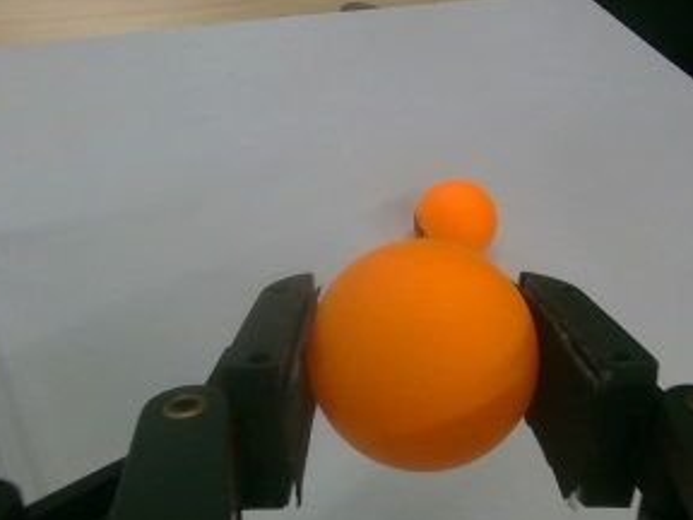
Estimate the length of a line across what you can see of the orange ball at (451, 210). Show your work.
Physical size ≈ 3.7 cm
Endpoints: (419, 203), (497, 222)
Size in pixels = sqrt((497 - 419)^2 + (222 - 203)^2) = 80 px
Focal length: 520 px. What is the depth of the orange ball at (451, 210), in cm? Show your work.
Distance = focal length * physical size / size in pixels = 520 * 3.7 / 80 = 24.1 cm
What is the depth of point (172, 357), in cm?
20.1
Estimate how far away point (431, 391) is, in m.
0.067
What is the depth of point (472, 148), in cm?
32.7
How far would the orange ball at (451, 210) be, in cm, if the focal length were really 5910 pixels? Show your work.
Distance = focal length * physical size / size in pixels = 5910 * 3.7 / 80 = 273.3 cm
